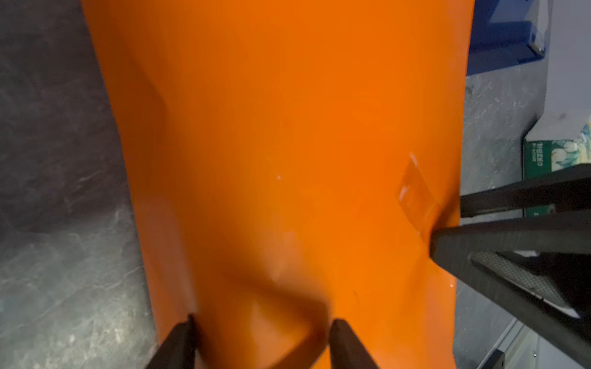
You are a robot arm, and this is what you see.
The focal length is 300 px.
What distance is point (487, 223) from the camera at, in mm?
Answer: 142
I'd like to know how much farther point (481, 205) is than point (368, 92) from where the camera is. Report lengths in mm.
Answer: 71
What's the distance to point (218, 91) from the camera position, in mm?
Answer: 64
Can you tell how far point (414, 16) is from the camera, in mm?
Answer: 104
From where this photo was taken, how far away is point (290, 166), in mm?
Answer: 79
